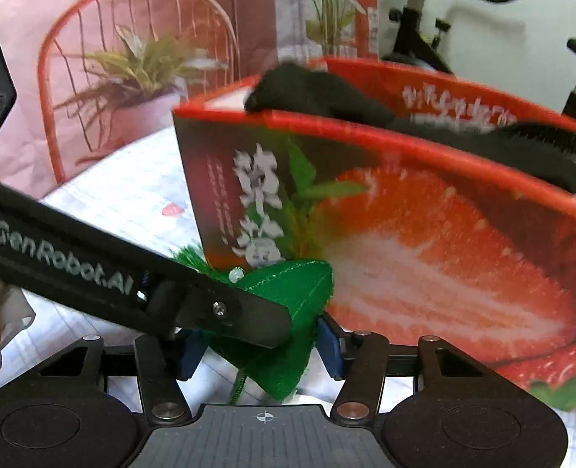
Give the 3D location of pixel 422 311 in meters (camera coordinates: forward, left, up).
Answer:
(0.149, -0.070, -0.039)

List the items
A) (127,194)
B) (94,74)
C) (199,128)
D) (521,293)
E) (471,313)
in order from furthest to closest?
(94,74)
(127,194)
(199,128)
(471,313)
(521,293)

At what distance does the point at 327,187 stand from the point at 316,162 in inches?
0.48

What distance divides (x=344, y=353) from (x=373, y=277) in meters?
0.066

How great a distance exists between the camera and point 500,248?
0.107 meters

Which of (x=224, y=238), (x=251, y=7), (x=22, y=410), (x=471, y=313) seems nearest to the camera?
(x=22, y=410)

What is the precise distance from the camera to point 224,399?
0.517 feet

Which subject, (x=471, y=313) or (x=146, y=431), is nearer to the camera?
(x=146, y=431)

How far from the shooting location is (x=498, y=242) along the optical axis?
0.349 ft

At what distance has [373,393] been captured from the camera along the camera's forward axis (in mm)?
61

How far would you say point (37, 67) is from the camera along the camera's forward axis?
34.2 centimetres

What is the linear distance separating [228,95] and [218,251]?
11.0 centimetres

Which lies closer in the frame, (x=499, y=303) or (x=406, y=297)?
(x=499, y=303)

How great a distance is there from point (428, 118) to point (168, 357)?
12.48 inches

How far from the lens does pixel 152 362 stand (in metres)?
0.073

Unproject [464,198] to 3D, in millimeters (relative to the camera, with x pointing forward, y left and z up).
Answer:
(106, -68, 14)

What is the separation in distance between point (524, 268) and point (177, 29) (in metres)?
0.628

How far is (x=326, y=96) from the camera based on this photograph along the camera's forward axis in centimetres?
14.8

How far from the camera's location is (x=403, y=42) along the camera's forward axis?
85.3 cm

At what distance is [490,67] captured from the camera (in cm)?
85.9

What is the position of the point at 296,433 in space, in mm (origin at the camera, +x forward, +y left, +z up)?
(49, -2, -36)

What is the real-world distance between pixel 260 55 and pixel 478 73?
85.5 cm

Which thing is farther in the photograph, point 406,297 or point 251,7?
point 251,7
